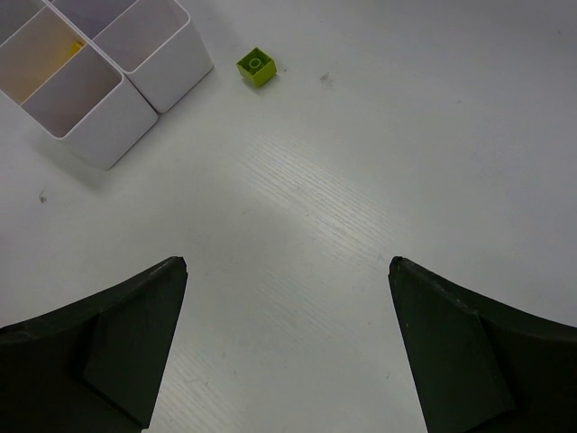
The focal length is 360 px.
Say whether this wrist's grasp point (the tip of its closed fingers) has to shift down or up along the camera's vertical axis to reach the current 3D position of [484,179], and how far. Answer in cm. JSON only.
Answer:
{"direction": "up", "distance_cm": 5.4}

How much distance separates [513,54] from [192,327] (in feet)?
1.379

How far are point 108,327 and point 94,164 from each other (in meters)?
0.356

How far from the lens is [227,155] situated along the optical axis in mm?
384

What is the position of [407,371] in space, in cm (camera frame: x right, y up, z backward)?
(9.7, -12.4, -27.9)

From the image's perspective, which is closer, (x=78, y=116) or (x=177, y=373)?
(x=177, y=373)

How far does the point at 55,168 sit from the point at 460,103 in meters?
0.463

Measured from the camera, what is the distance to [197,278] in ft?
1.118

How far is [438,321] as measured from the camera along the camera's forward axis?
9.9cm

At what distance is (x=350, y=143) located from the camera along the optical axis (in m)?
0.361

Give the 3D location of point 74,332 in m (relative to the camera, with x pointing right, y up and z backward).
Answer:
(-0.045, -0.025, -0.075)

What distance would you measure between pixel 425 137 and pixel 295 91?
0.150m

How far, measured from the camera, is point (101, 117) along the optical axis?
35.7 cm

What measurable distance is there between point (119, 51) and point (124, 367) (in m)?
0.382

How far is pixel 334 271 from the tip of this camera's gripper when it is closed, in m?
0.177

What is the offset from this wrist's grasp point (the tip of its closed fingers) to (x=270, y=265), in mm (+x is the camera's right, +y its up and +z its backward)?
(-14, -26, -183)

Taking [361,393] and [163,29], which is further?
[163,29]

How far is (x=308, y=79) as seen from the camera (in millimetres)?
400

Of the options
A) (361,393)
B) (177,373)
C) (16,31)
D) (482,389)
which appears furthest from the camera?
(16,31)

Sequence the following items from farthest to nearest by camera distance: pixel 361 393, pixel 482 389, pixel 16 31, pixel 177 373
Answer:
1. pixel 16 31
2. pixel 177 373
3. pixel 361 393
4. pixel 482 389

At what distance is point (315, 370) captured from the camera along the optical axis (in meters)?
0.292

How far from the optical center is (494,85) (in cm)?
35.5

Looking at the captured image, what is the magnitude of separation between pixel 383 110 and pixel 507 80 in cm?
12.5

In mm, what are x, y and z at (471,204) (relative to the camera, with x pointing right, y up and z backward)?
(167, 10, -317)

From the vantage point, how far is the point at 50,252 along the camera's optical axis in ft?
1.258

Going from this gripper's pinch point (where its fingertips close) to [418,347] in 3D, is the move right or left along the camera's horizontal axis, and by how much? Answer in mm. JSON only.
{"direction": "right", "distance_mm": 43}

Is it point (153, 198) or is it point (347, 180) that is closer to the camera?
point (347, 180)
